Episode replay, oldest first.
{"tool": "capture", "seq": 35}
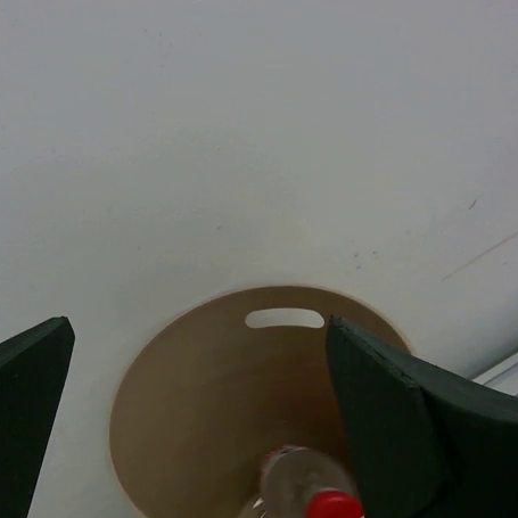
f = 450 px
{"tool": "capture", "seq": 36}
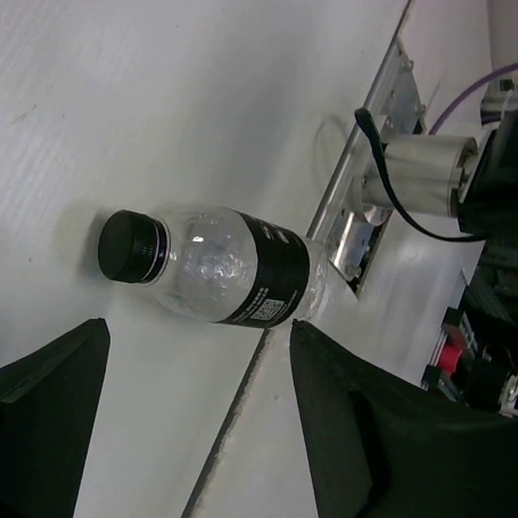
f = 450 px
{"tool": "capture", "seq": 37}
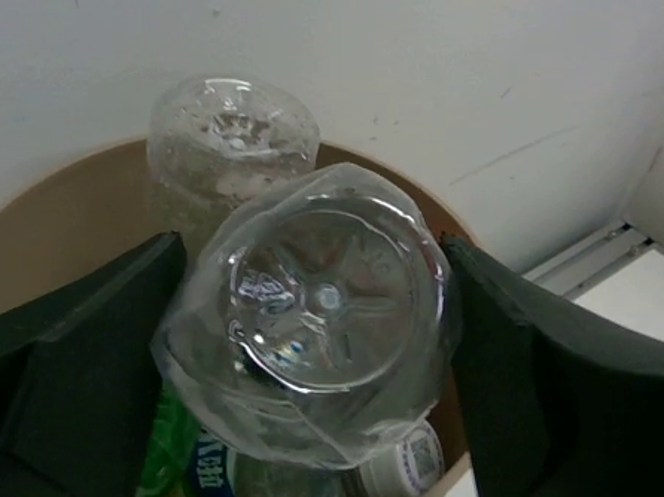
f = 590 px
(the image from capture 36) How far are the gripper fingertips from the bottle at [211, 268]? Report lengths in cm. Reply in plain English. From the fingertips, the distance to the bottle at [211, 268] comes to 7.1 cm.
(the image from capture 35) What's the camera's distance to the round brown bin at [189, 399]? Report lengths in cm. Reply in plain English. The camera sees the round brown bin at [189, 399] at a depth of 34.4 cm.
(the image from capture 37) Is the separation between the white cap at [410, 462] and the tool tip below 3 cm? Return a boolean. False
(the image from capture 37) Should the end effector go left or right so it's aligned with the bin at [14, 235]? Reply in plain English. Horizontally, the bin at [14, 235] is offset from the gripper to the left.
